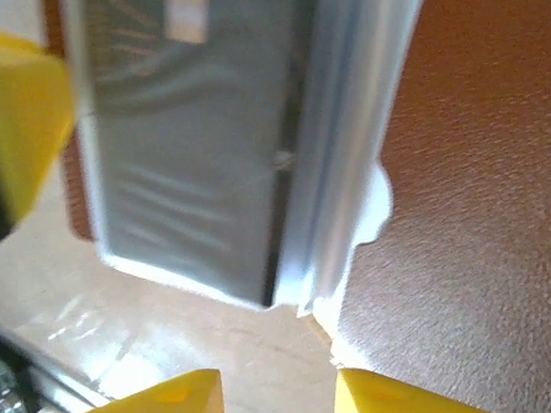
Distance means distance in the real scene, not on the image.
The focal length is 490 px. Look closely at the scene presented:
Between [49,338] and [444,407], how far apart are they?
24.3 cm

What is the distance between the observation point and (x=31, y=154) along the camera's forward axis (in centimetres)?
10.2

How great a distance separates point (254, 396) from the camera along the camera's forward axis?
0.187 metres

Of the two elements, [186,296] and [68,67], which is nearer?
[68,67]

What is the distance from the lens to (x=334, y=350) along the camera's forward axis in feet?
0.493

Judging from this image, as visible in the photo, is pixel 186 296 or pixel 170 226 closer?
pixel 170 226

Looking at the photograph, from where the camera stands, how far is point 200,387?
0.080 meters

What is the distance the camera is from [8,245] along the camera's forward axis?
0.238m

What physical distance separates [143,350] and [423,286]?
14.1 centimetres

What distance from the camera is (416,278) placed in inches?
4.81

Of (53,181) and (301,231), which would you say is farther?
(53,181)

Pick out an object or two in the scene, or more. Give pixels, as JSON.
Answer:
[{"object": "clear sleeves", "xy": [356, 99]}]

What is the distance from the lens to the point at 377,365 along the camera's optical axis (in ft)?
0.465

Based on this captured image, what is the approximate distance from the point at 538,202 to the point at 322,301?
62mm

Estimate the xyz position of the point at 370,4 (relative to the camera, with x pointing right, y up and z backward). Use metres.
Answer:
(0.019, 0.039, -0.095)

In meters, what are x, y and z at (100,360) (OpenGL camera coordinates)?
(-0.088, -0.078, -0.241)

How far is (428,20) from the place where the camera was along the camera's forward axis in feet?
0.314
